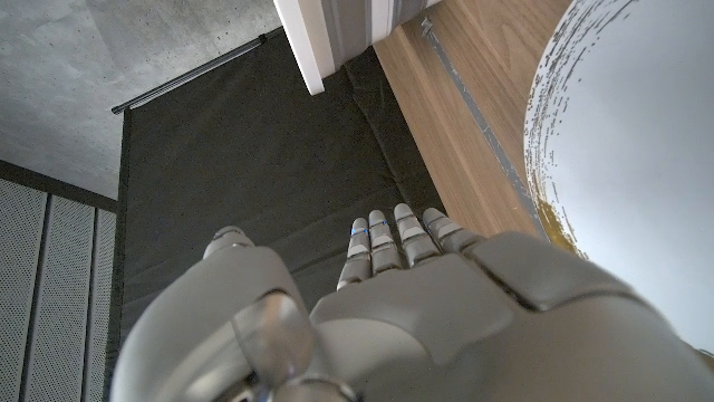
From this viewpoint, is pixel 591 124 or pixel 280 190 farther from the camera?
pixel 280 190

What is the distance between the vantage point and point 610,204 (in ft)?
0.634

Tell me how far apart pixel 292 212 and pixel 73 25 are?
881 mm

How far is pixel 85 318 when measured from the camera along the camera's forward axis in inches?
44.84

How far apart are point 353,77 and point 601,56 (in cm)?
65.7

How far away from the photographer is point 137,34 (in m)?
0.824

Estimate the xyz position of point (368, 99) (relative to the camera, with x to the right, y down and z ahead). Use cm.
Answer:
(4.8, -28.0, 70.1)

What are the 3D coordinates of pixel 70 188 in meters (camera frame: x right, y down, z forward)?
(-1.393, -0.089, 1.232)

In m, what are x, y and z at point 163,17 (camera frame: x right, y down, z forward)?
(-0.614, -0.570, 0.809)

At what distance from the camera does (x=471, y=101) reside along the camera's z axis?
337 mm

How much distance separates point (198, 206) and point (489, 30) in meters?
0.731

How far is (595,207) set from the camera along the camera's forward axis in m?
0.206

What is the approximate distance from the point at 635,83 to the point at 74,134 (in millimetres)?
1603

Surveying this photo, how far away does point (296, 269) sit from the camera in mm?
572

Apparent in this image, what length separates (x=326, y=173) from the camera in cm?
64.5

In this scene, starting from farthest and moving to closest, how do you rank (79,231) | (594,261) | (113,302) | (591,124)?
(79,231) > (113,302) > (594,261) > (591,124)

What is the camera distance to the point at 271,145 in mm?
710

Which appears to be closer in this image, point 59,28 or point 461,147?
point 461,147

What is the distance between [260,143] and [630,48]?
28.43 inches

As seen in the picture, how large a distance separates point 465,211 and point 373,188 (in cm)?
22.1

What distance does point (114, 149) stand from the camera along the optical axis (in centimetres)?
115.1

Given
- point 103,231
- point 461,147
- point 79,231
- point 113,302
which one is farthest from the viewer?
point 103,231

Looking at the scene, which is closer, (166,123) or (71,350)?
(166,123)
